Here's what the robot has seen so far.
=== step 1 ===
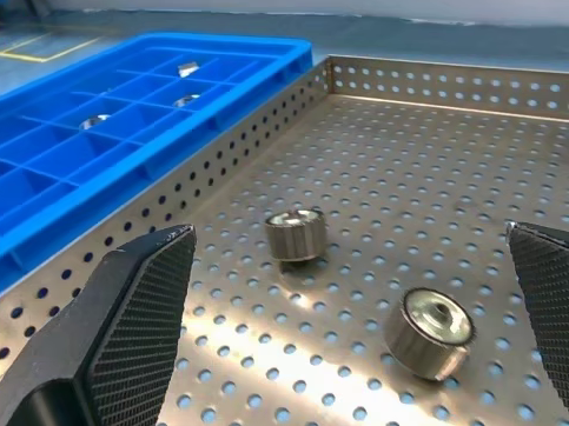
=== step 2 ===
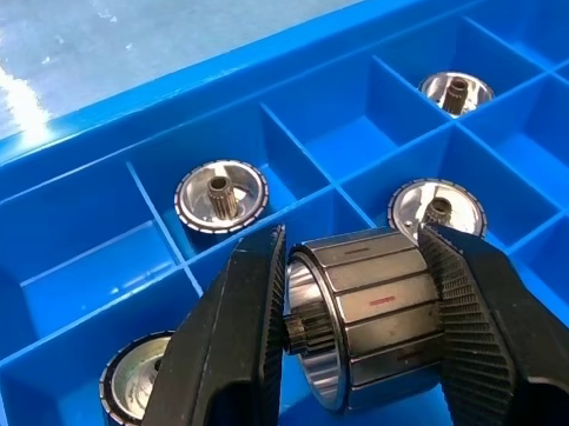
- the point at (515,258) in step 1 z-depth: 10.0cm.
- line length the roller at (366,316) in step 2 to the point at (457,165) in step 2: 11.1cm.
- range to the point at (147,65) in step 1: 58.6cm.
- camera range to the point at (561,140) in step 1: 35.8cm.
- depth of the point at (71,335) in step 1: 6.3cm.
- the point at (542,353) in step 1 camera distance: 9.0cm.
